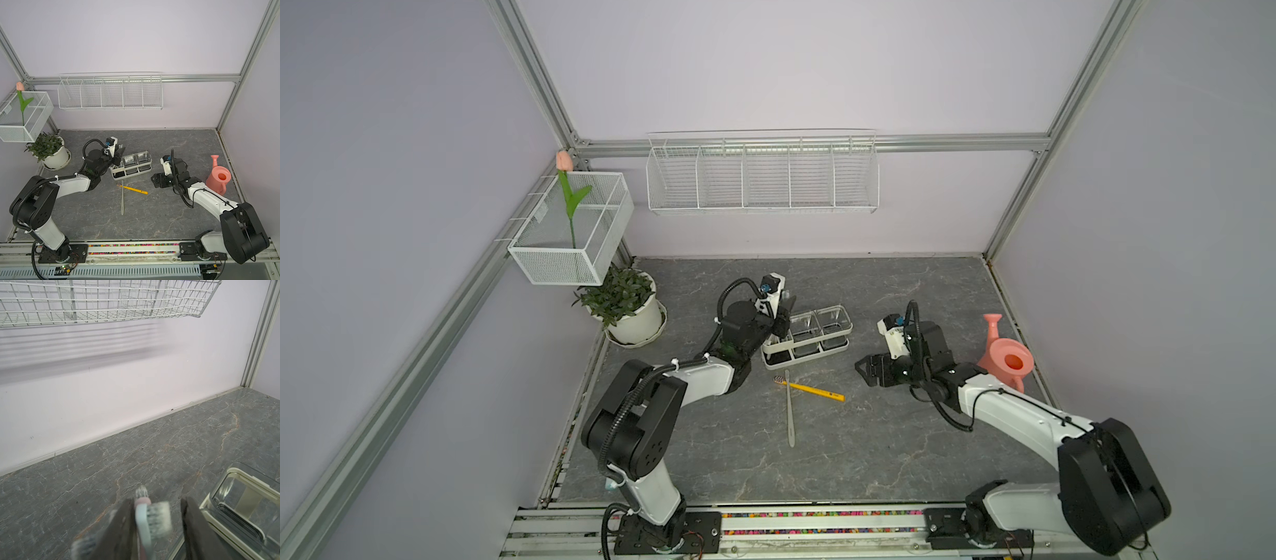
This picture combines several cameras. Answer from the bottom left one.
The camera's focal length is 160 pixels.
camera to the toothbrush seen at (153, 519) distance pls about 8.0cm
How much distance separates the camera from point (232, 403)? about 52.3cm
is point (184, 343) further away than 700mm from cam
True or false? false
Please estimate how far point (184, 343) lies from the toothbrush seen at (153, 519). about 46.6cm
